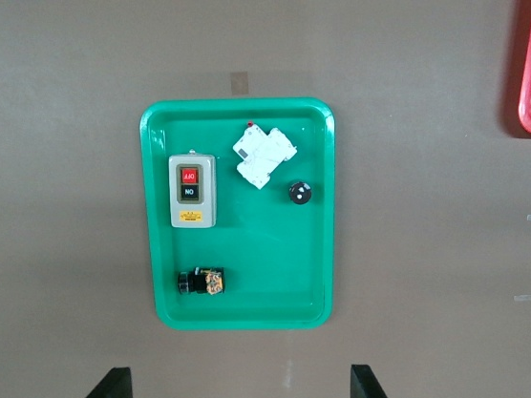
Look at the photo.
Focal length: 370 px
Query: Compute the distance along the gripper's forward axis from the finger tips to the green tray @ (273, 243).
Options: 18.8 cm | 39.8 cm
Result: 39.8 cm
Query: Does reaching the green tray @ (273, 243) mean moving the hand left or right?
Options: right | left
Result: right
